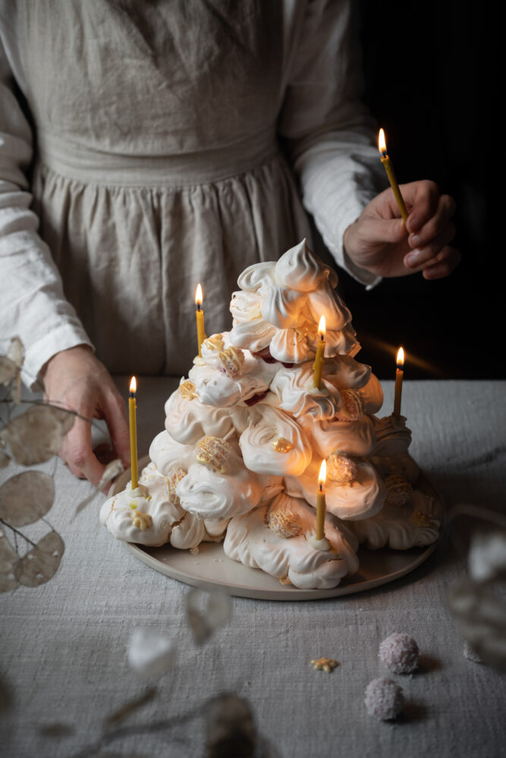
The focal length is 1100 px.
Tell me the distance from the viewpoint to the round serving plate located at (264, 584). (in millimeters)
Answer: 932
Depth reading at the lit taper candle located at (133, 432)? (in millimeters)
Answer: 974
For this image, determine the depth of the meringue dessert. (in millimeters)
Answer: 911
